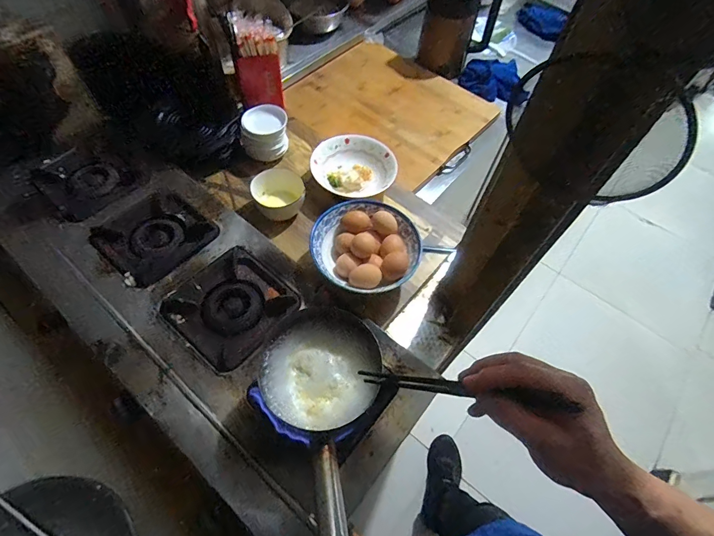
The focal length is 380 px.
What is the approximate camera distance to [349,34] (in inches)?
47.81

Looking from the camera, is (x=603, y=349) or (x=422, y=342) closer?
(x=422, y=342)

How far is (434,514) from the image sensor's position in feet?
3.853

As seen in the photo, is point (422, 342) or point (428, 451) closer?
point (422, 342)

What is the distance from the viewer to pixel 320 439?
47.7 centimetres

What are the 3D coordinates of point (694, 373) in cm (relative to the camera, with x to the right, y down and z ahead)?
(144.9, 45.4, 164.5)

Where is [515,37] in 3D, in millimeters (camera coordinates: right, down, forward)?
(553, -806, 1340)

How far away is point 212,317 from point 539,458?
0.502m

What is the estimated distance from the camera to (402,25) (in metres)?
1.244

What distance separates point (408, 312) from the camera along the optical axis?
706 millimetres

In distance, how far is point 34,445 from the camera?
2.231 ft

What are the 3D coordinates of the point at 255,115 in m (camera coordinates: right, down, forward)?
(-0.217, -0.324, 0.816)

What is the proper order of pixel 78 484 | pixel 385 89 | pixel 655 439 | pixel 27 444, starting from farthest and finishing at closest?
pixel 655 439
pixel 385 89
pixel 27 444
pixel 78 484

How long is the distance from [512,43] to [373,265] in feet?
3.879

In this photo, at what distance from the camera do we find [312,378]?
1.762ft

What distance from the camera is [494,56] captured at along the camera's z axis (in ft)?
4.171

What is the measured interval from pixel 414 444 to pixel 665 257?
160.2 cm

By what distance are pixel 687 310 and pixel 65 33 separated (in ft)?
8.450

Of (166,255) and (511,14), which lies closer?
(166,255)

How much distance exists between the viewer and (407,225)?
70.7cm

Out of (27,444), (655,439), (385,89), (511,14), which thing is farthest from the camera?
(655,439)

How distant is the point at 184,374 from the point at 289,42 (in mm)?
951

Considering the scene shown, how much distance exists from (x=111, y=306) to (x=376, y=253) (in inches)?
17.55
